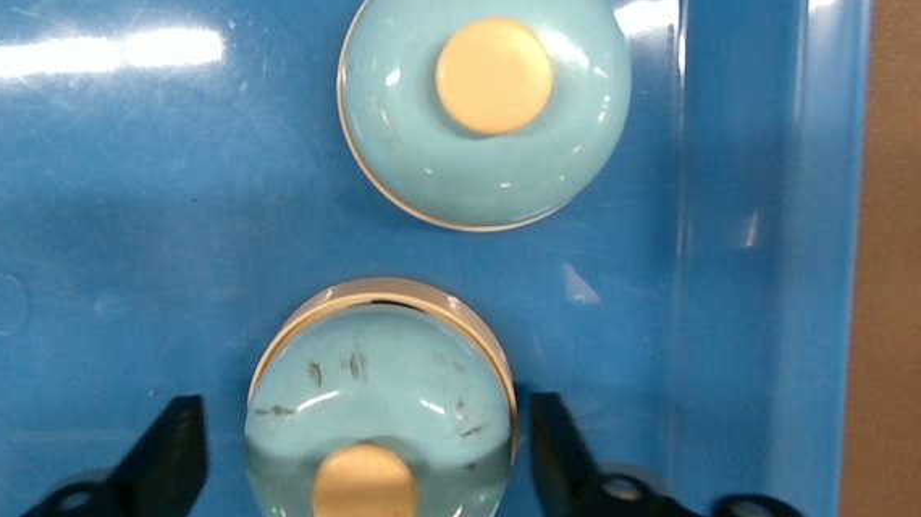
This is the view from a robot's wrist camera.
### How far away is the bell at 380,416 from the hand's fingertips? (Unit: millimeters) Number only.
48

